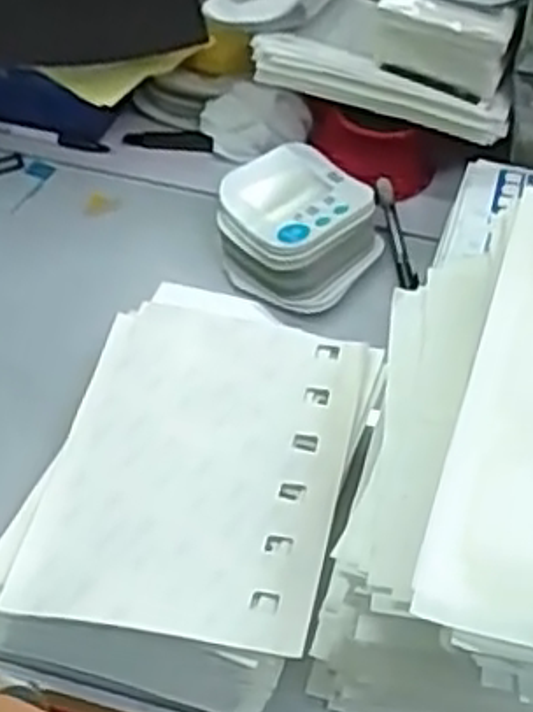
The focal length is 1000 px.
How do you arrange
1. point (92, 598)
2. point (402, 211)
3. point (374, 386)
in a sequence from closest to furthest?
point (92, 598) < point (374, 386) < point (402, 211)

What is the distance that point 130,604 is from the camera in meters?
0.528

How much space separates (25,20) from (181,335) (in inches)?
12.61

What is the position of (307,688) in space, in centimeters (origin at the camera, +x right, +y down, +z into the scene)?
(2.2, 18.4, 53.6)

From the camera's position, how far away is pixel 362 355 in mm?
631

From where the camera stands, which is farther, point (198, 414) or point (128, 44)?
point (128, 44)

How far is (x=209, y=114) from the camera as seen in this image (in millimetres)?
822

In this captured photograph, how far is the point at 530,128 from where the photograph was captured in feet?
2.405

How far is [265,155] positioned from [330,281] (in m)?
0.116

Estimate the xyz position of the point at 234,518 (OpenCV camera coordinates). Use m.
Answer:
(-0.019, 0.093, 0.567)

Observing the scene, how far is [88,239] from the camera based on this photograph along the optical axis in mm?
791

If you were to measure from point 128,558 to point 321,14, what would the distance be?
41.6 cm

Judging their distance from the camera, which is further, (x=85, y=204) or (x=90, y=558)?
(x=85, y=204)

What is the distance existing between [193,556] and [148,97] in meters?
0.428

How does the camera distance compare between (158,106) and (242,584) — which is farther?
(158,106)

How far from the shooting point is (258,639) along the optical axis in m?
0.519

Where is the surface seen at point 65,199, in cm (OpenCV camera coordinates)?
(-15.1, -11.6, 81.4)

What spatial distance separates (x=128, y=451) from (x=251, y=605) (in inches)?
4.88

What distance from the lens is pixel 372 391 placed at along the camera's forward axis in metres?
0.615

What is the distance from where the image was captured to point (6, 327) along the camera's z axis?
0.744 metres

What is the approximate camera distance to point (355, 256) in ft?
2.375

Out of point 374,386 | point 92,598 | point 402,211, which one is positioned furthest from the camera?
point 402,211

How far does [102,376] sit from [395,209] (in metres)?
0.260
